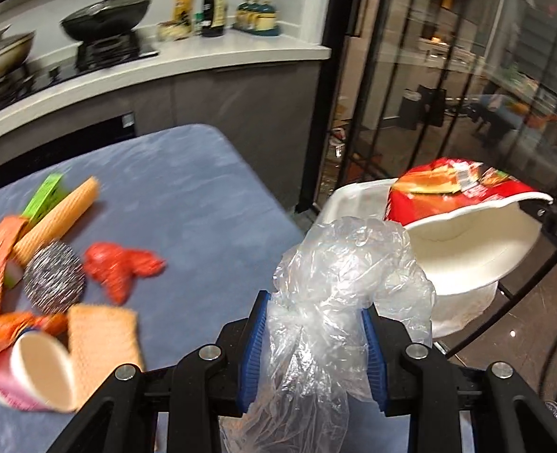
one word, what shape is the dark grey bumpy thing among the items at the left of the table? round
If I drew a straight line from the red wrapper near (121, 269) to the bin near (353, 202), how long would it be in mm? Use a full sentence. Going straight from the red wrapper near (121, 269) to the bin near (353, 202) covers 315 mm.
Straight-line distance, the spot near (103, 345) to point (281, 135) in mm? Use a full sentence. Point (281, 135) lies at a distance from the spot near (103, 345) of about 944 mm.
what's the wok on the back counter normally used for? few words cooking or frying food
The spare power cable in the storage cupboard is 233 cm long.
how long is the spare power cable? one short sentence The spare power cable is 233 cm long.
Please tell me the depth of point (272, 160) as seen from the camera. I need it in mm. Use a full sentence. The distance between the camera and point (272, 160) comes out to 1086 mm.
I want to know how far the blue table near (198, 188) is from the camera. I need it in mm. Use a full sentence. In camera coordinates, the blue table near (198, 188) has a depth of 384 mm.
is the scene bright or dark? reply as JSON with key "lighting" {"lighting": "bright"}
